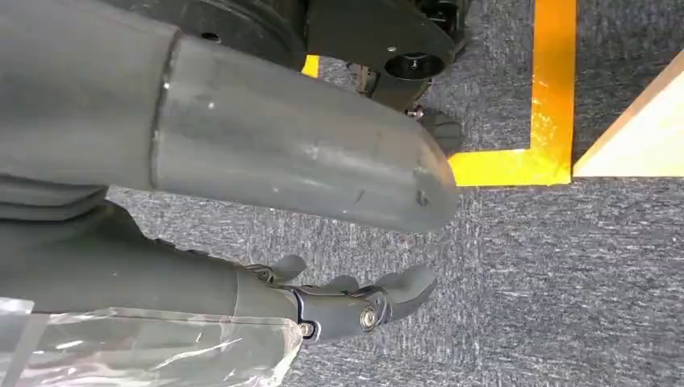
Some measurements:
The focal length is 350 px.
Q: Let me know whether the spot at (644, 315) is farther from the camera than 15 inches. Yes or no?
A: Yes.
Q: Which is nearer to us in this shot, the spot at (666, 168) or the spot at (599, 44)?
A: The spot at (666, 168).
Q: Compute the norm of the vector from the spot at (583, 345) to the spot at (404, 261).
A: About 11.6 inches.
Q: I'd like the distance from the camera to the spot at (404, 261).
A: About 25.1 inches.
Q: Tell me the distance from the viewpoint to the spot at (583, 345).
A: About 20.5 inches.
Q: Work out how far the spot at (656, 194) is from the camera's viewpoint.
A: About 19.8 inches.
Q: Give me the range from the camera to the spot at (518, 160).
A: About 22.9 inches.
